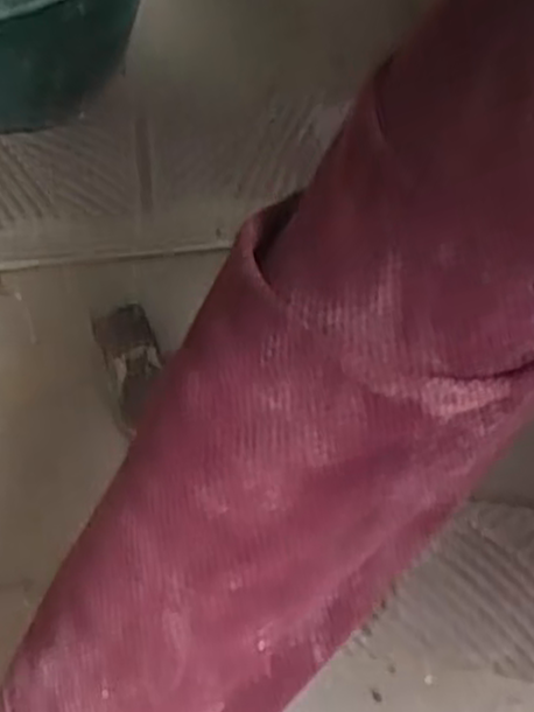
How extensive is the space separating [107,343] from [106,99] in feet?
0.56

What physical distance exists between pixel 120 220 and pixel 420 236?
38.0cm

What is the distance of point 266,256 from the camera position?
27.4cm

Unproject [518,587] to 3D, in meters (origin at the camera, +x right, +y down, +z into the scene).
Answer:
(0.135, 0.126, 0.511)

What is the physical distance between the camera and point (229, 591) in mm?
263

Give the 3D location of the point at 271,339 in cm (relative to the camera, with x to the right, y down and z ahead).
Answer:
(0.1, -0.4, 24.8)

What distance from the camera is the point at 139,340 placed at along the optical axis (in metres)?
0.54

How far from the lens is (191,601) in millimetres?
264

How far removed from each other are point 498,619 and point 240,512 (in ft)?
0.97

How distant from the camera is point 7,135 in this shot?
1.932 ft

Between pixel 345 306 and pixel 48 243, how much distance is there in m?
0.37

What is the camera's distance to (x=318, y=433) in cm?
25.3

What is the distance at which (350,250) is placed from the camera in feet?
0.79

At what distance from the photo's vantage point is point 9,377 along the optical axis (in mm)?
552

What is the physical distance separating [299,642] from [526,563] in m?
0.26

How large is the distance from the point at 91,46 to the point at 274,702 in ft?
1.29

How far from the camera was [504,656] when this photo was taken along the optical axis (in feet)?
1.63

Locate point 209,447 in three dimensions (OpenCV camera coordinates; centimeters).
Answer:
(-1.6, 2.5, 25.6)
